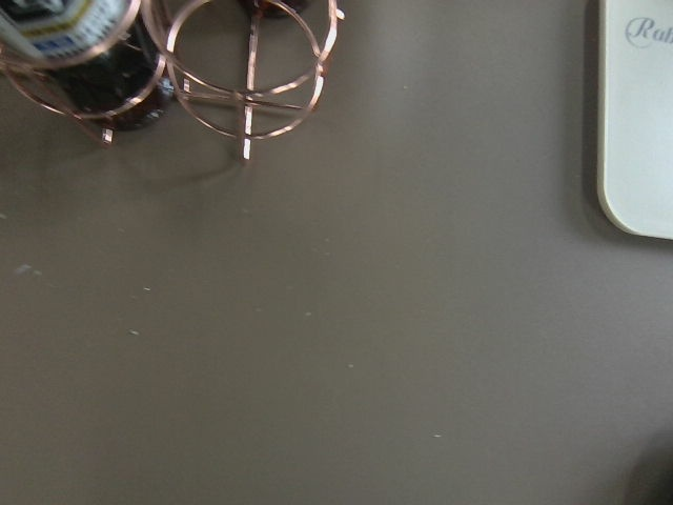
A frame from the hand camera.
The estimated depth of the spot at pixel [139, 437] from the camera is 12.3 inches.
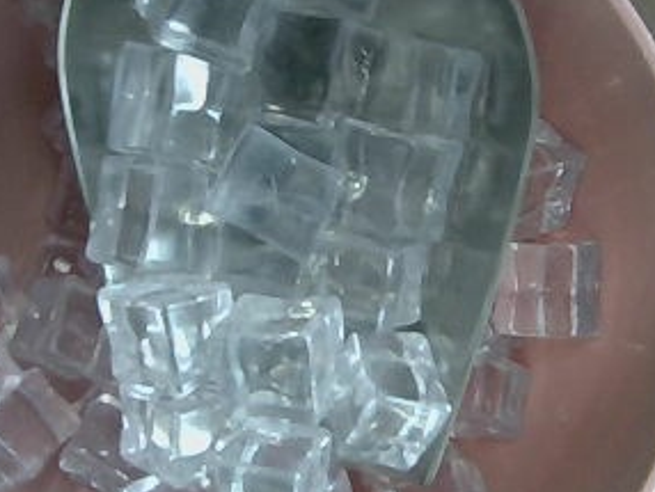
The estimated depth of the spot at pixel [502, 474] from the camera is 10.9 inches.
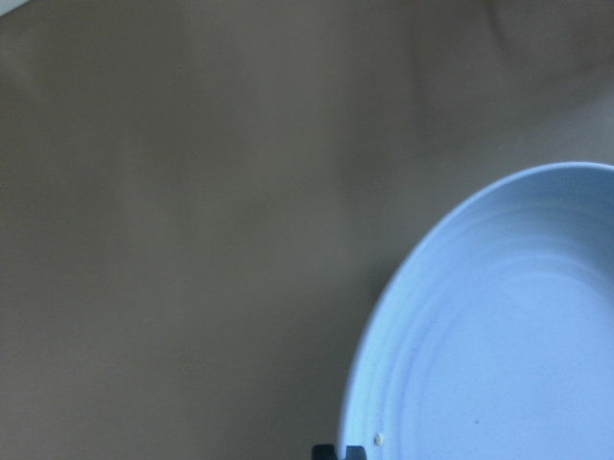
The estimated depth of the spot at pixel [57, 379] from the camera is 8.0 inches.
